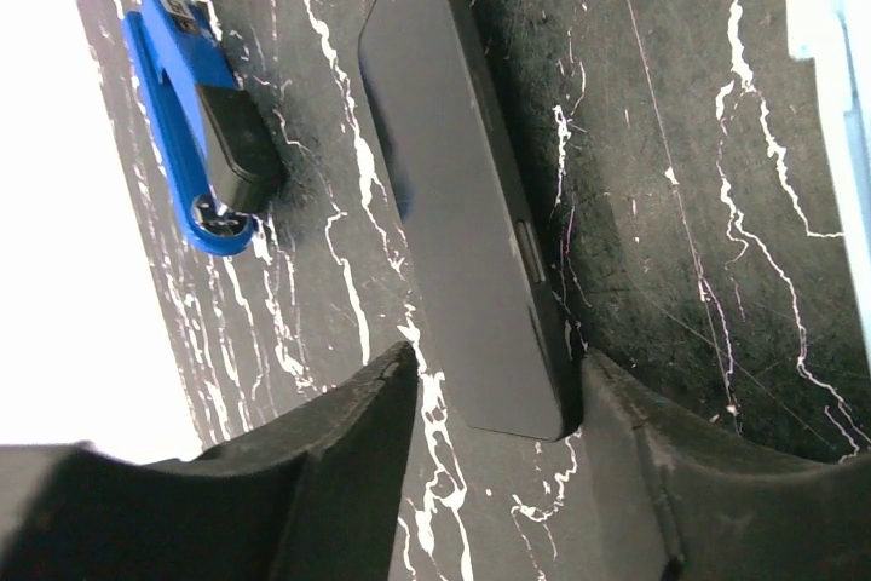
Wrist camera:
Laterally, the dark phone at (457, 188) lies away from the gripper tips by 1 cm left.
The dark phone at (457, 188) has a depth from the camera of 16 cm.
